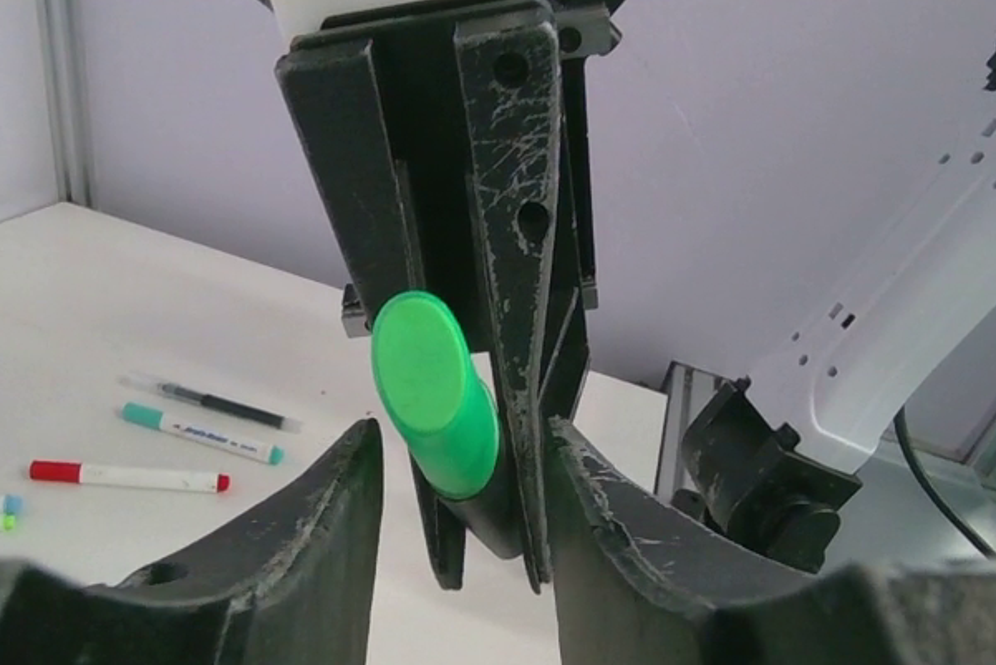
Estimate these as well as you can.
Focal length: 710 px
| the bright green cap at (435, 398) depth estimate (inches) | 4.4 |
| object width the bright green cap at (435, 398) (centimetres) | 1.5 |
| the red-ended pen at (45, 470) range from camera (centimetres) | 45.2 |
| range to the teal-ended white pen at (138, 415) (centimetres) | 51.4 |
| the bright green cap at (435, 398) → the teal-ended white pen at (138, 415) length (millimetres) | 468 |
